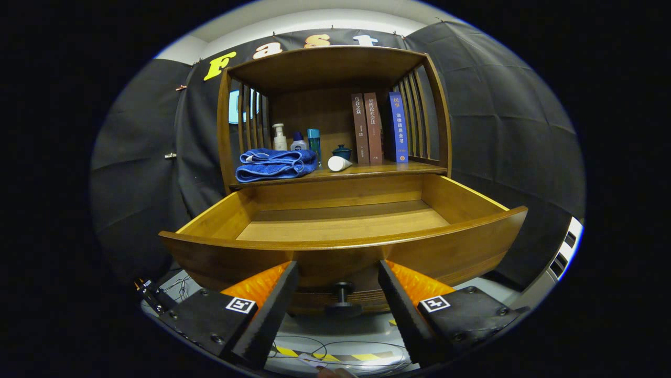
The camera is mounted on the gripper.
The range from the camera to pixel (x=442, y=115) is 29.9 cm.
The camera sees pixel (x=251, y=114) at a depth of 48.3 cm.
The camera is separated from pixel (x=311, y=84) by 52.5 cm.
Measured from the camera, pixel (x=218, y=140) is 31.9 cm away.
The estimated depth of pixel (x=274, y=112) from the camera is 61.6 cm.
